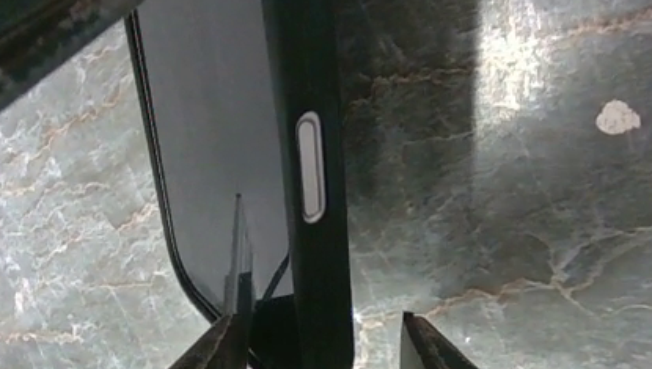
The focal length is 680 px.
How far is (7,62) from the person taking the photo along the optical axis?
2.56 inches

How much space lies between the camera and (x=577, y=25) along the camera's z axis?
0.397 ft

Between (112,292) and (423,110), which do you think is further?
(112,292)

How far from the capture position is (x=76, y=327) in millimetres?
243

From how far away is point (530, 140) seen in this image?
0.132m

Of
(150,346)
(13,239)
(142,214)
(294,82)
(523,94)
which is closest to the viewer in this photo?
(294,82)

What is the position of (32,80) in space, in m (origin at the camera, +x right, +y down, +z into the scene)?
(-0.029, -0.010, 0.068)

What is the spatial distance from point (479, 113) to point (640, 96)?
0.029m

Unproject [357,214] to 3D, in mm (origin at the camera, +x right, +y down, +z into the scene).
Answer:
(7, 7, 159)

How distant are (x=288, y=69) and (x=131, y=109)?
96 millimetres

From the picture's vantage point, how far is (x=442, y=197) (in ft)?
0.478

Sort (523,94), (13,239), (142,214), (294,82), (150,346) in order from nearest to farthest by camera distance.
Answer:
(294,82), (523,94), (142,214), (150,346), (13,239)

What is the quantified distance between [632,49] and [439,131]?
1.56 inches

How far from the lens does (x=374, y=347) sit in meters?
0.170

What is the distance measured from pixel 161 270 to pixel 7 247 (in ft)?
0.266

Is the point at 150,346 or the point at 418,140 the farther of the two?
the point at 150,346

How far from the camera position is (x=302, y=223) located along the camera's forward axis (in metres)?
0.114

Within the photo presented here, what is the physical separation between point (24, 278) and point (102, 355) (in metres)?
0.043

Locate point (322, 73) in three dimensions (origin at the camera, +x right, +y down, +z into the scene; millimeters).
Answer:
(0, -17, 109)

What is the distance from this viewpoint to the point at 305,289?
0.391 feet

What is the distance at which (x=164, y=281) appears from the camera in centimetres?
20.7

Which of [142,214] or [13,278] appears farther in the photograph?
[13,278]
